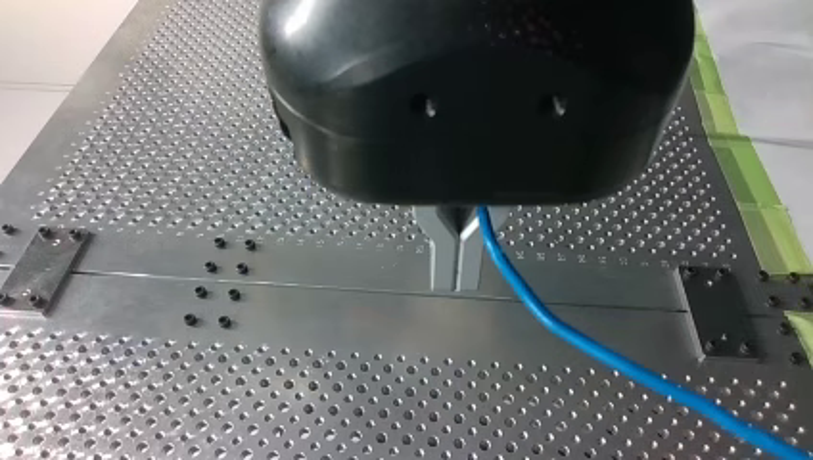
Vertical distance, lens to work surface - 439 millimetres
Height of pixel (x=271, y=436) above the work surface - 0 millimetres
